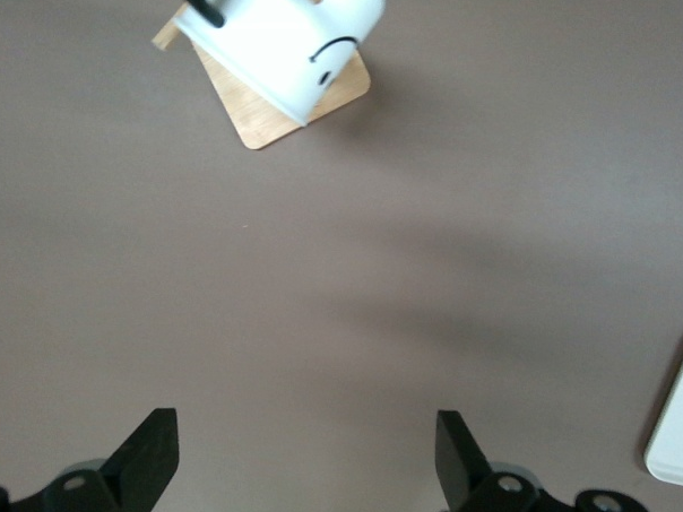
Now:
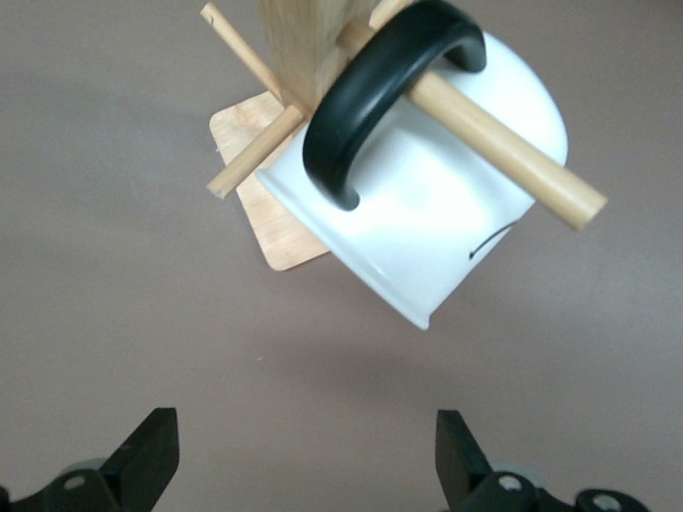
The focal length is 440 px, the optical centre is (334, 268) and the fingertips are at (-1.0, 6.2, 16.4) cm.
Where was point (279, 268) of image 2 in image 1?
[253, 147]
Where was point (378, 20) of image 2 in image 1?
out of view
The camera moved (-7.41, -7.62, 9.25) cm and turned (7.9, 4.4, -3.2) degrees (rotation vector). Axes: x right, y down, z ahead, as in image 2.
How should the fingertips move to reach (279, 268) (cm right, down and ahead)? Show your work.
Same point in image 1: (253, 147)
Lens distortion: small
With the camera's turn undone = (253, 147) rotated by (-7.9, -4.4, 3.2) degrees = (225, 204)
Parallax in y = 204 - 268 = -64 px
Pixels from centre = 204 - 268 = -64 px
Depth = (focal length · move down - pixels from centre · move ahead) / parallax = (440 · (-7.62) - (-64) · 9.25) / (-64) = (-3352.8 - (-592)) / (-64) = -2760.8 / (-64) = 43.1 cm
Right of the camera = (x - centre x) · depth / focal length = (279 - 334) · 43.1 / 440 = -5.4 cm
Down from the camera = (y - centre y) · depth / focal length = (268 - 268) · 43.1 / 440 = 0.0 cm
From the fingertips = (right, down, depth) - fingertips = (-5.4, 0.0, 43.1) - (-1.0, 6.2, 16.4) = (-4.4, -6.2, 26.7) cm
Between the fingers? no
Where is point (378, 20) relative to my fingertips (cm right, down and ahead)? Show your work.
Same point in image 1: out of view, so can't triangulate
Estimated depth ≈ 18.8 cm
Right of the camera = (x - centre x) · depth / focal length = (378 - 334) · 18.8 / 440 = 1.9 cm
Down from the camera = (y - centre y) · depth / focal length = (20 - 268) · 18.8 / 440 = -10.6 cm
From the fingertips = (right, down, depth) - fingertips = (1.9, -10.6, 18.8) - (-1.0, 6.2, 16.4) = (2.9, -16.8, 2.4) cm
Between the fingers? no
